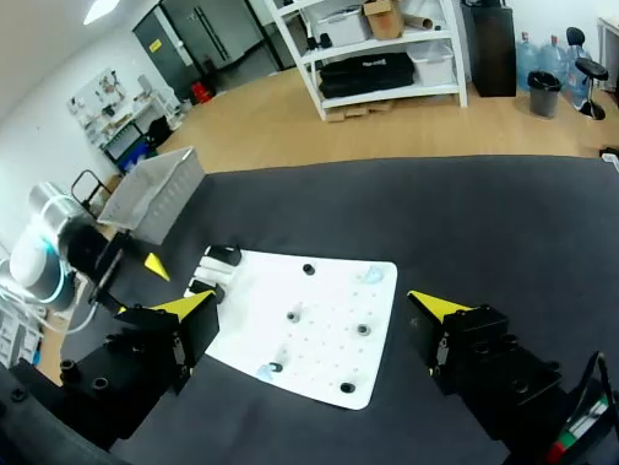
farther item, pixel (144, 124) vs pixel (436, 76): Pixel (144, 124)
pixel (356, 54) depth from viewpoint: 6 ft
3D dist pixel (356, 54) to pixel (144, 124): 13 ft
